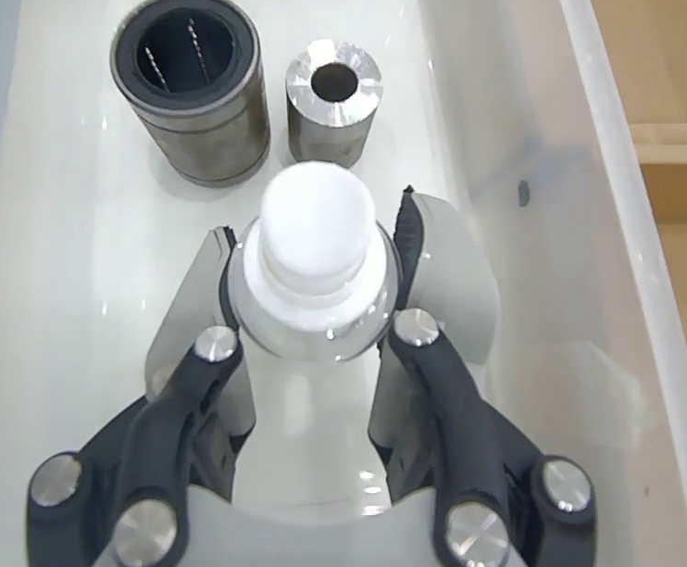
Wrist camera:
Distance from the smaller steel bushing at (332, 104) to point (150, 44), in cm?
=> Approx. 7.0 cm
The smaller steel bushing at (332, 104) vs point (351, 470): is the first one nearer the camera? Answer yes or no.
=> Yes
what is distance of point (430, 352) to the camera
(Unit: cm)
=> Approx. 8.7 cm
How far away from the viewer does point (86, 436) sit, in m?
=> Approx. 0.190 m
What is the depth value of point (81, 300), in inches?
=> Approx. 7.7 in
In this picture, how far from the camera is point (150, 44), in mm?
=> Approx. 150 mm
